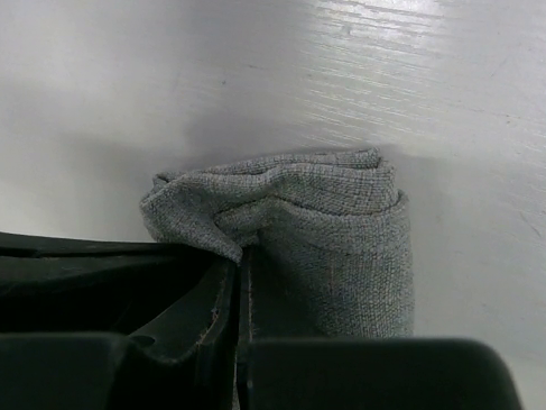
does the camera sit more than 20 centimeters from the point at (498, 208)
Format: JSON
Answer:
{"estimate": false}
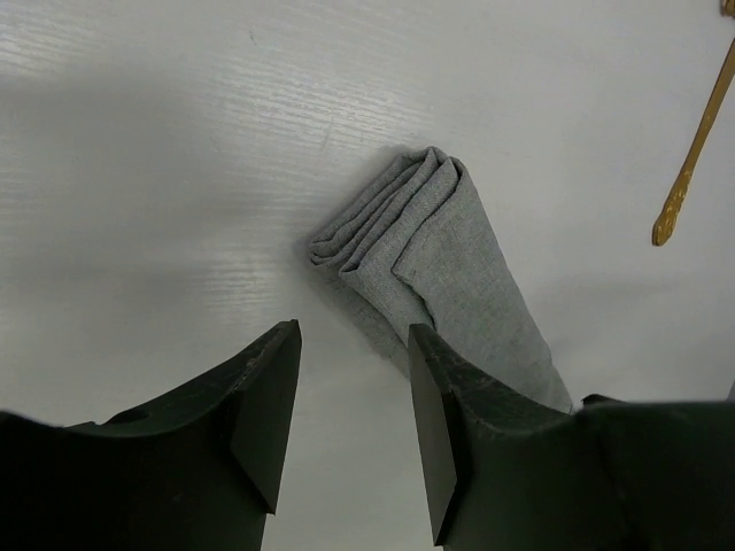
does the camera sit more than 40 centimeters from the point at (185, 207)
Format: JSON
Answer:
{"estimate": false}
